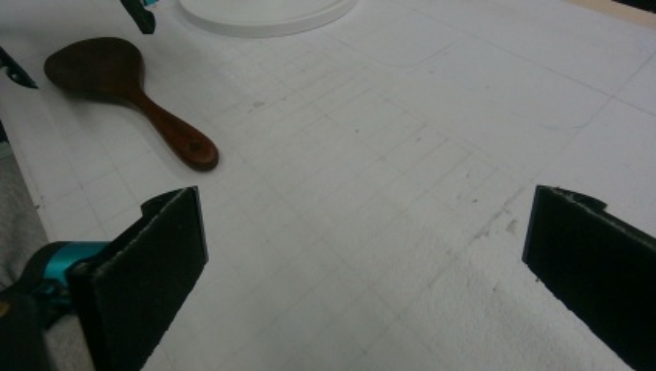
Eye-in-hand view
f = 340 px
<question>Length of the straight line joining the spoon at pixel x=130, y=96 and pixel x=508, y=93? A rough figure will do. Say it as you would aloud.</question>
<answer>Two hundred ninety-six millimetres</answer>
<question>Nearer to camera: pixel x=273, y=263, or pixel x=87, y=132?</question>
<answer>Pixel x=273, y=263</answer>
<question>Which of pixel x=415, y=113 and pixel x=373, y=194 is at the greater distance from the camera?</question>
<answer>Pixel x=415, y=113</answer>
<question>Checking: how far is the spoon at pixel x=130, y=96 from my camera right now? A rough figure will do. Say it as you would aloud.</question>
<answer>Two hundred fifty-eight millimetres</answer>
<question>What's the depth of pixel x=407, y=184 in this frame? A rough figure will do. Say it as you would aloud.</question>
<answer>Two hundred fourteen millimetres</answer>
